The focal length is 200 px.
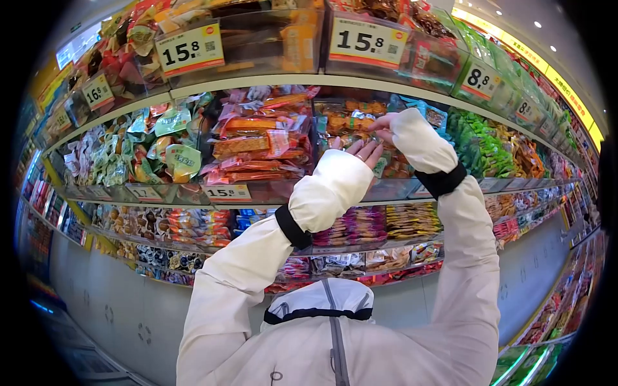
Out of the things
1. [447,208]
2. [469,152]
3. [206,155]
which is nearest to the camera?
[447,208]

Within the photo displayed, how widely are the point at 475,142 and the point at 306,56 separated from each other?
495 mm

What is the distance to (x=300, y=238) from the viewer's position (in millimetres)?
262

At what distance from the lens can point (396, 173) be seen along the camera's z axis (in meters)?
0.362

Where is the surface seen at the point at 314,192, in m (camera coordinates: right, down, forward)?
(0.002, 0.008, 0.254)

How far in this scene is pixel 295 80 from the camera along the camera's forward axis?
15.32 inches

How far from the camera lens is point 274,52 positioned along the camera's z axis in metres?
0.193

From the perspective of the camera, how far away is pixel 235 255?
0.855 feet

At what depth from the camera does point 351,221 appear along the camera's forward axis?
528 mm

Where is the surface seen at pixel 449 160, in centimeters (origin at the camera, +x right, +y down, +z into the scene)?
(19.6, -3.5, 23.3)

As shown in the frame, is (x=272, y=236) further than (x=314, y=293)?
No

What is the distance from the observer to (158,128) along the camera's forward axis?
0.960ft

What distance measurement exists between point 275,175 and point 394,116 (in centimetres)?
21.5

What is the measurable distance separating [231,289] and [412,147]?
0.335 m

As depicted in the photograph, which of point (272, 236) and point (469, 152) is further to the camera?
point (469, 152)

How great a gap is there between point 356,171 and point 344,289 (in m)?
0.373

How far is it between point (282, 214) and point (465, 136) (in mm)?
542

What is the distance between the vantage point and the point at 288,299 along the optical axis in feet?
1.510

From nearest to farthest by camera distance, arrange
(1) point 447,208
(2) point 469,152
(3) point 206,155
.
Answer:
(1) point 447,208
(3) point 206,155
(2) point 469,152

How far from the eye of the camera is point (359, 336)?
22.0 centimetres

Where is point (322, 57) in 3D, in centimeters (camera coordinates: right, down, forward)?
(1.2, -15.4, 20.4)

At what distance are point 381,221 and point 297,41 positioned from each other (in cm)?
49.2
